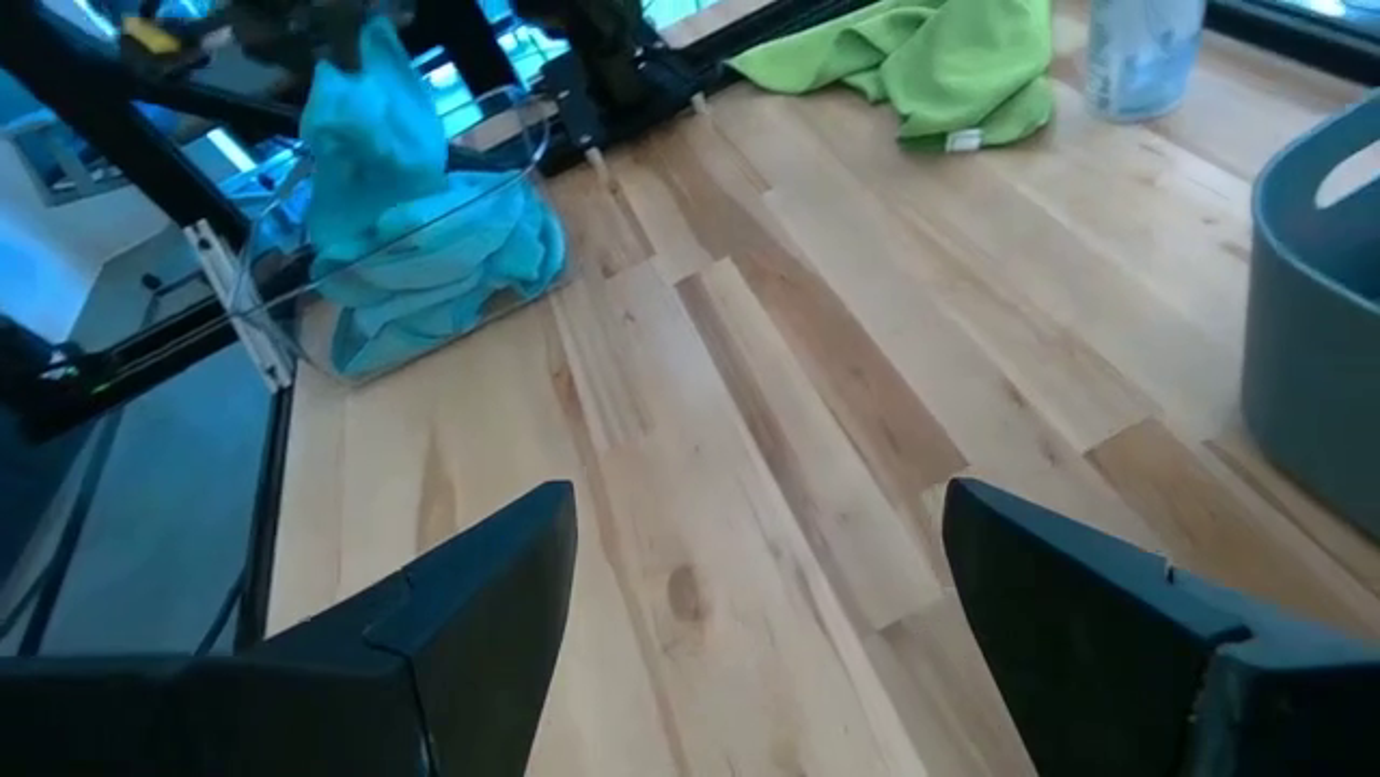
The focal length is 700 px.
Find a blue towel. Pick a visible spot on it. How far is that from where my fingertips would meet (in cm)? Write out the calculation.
Where the fingertips would meet: at (771, 508), depth ~ 10.9 cm
Blue towel: at (434, 238), depth ~ 48.1 cm
Ahead = object depth - fingertip depth = 48.1 - 10.9 = 37.2 cm
Right of the fingertips ~ -19.6 cm
Down from the fingertips ~ -12.2 cm
Total distance = sqrt(ahead**2 + right**2 + down**2) = sqrt(37.2**2 + (-19.6)**2 + (-12.2)**2) = 43.8 cm
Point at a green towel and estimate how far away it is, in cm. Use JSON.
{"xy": [941, 57], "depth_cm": 51.2}
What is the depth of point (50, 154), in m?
2.537
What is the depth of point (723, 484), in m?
0.381
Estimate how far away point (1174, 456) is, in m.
0.311
